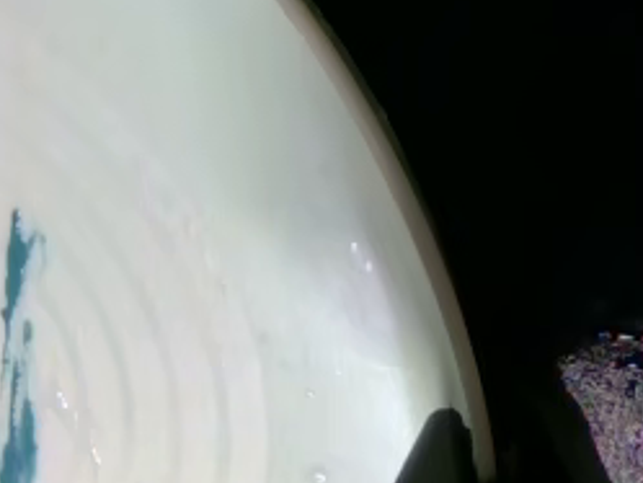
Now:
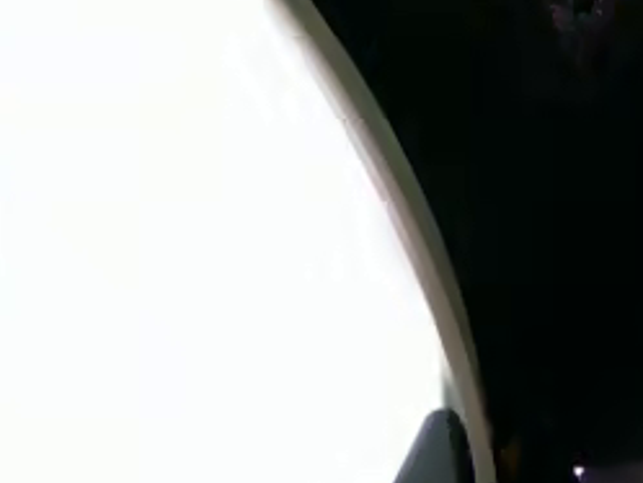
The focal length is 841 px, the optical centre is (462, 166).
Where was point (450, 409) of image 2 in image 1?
on the gripper
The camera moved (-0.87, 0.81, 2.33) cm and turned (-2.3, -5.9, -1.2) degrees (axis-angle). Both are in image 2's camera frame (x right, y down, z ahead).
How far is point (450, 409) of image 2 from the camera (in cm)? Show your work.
Match in image 1: it moves with the camera, so can't triangulate
Depth by eye ≈ 9.2 cm
